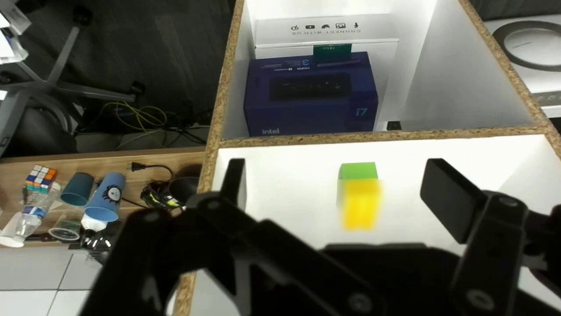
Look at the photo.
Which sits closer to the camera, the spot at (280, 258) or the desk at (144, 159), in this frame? The spot at (280, 258).
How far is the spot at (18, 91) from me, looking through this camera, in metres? 1.024 metres.
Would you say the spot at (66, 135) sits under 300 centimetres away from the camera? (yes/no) Yes.
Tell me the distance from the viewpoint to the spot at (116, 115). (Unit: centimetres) 166.4 centimetres.
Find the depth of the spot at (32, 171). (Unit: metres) 0.947 metres.
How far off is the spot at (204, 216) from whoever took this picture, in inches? 4.2 inches.
